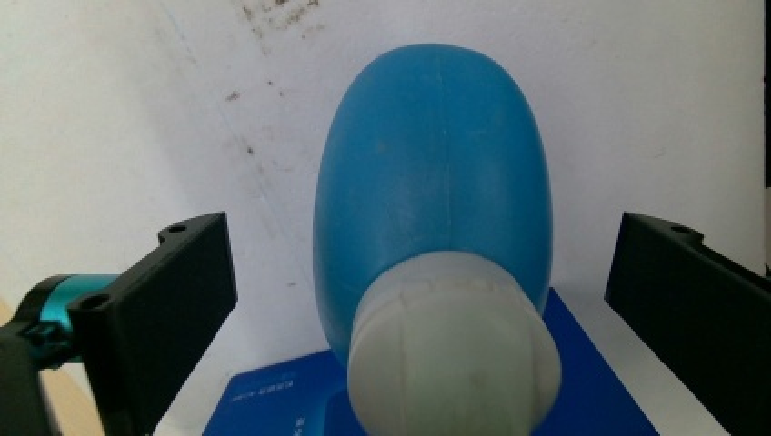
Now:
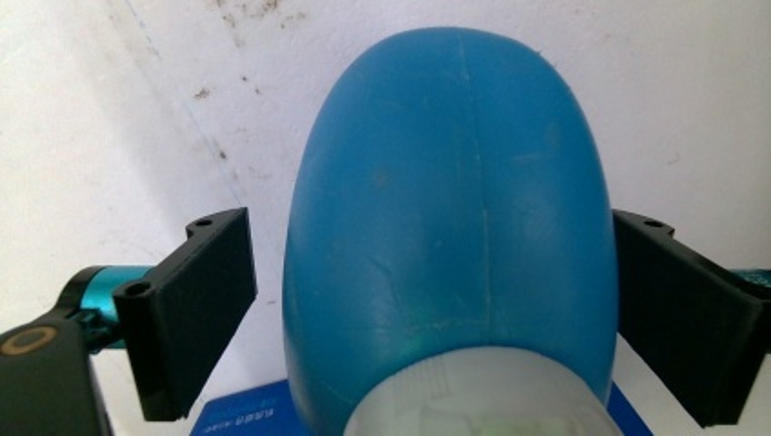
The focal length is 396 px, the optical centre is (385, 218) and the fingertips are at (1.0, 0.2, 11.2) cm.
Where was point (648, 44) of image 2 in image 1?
[631, 48]
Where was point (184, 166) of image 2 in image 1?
[216, 161]
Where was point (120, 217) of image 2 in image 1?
[161, 205]
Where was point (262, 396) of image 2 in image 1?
[283, 371]
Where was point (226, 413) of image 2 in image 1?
[250, 385]
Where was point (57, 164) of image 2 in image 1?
[107, 159]
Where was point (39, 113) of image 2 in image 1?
[93, 115]
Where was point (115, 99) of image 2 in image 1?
[158, 101]
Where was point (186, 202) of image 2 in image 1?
[217, 193]
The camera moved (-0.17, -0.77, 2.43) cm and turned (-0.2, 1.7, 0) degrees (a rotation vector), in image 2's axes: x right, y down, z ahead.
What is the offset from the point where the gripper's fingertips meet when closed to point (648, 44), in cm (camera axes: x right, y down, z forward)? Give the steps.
In image 1: (631, 48)
Lens distortion: small
Without the rotation = (631, 48) rotated by (0.2, -1.7, 0) degrees = (615, 49)
Shift in x = 615 - 648 = -33 px
Pixels from centre = 615 - 385 = 230 px
Depth = (focal length × move right - pixels from centre × move ahead) / shift = (396 × (-0.17) - 230 × 2.43) / (-33) = (-67.32 - 558.9) / (-33) = -626.22 / (-33) = 19.0 cm
Right of the camera = (x - centre x) × depth / focal length = (648 - 385) × 19.0 / 396 = 12.6 cm
Down from the camera = (y - centre y) × depth / focal length = (44 - 218) × 19.0 / 396 = -8.3 cm
From the fingertips = (right, down, depth) - fingertips = (12.6, -8.3, 19.0) - (1.0, 0.2, 11.2) = (11.6, -8.5, 7.8) cm
Between the fingers? no
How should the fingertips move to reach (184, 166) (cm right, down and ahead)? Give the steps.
In image 1: (216, 161)
Lens distortion: small
Without the rotation = (216, 161) rotated by (0.2, -1.7, 0) degrees = (202, 159)
Shift in x = 202 - 184 = 18 px
Pixels from centre = 202 - 385 = -183 px
Depth = (focal length × move right - pixels from centre × move ahead) / shift = (396 × (-0.17) - (-183) × 2.43) / 18 = (-67.32 - (-444.69)) / 18 = 377.37 / 18 = 21.0 cm
Right of the camera = (x - centre x) × depth / focal length = (184 - 385) × 21.0 / 396 = -10.7 cm
Down from the camera = (y - centre y) × depth / focal length = (166 - 218) × 21.0 / 396 = -2.8 cm
From the fingertips = (right, down, depth) - fingertips = (-10.7, -2.8, 21.0) - (1.0, 0.2, 11.2) = (-11.7, -3.0, 9.8) cm
Between the fingers? no
